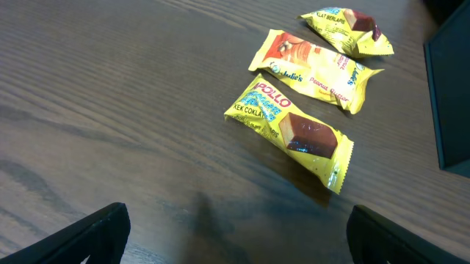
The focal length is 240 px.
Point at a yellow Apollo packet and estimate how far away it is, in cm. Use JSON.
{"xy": [312, 142], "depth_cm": 18.6}
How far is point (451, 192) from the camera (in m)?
0.20
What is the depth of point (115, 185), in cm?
18.0
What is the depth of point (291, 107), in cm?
18.8
